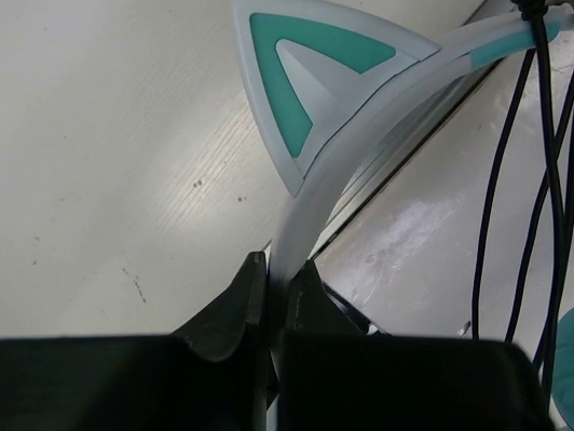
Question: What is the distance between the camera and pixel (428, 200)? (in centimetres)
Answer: 35.9

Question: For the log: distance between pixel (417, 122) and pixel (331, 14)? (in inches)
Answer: 10.6

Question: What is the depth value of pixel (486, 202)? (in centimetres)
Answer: 35.4

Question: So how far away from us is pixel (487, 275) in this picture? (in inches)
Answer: 14.7

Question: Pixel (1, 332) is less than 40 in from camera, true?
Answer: Yes.

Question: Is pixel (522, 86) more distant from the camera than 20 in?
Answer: No.

